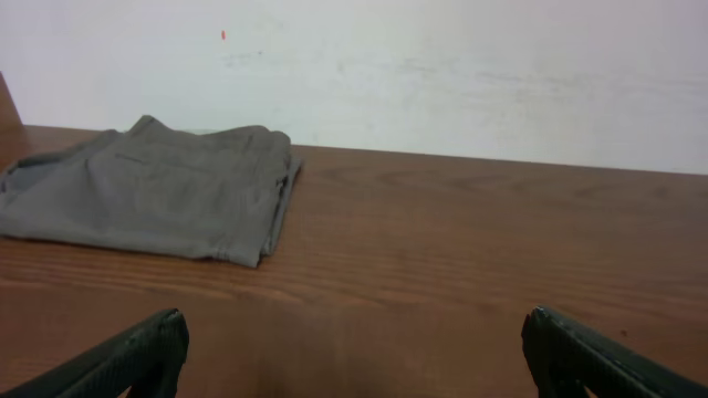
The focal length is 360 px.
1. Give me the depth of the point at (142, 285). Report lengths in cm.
32.0 centimetres
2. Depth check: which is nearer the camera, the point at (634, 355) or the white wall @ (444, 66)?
the point at (634, 355)
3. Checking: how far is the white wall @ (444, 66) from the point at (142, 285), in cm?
47.8 centimetres
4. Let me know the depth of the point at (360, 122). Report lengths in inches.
23.0 inches
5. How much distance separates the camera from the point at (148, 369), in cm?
7.8 centimetres
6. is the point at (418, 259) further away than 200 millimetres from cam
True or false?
true
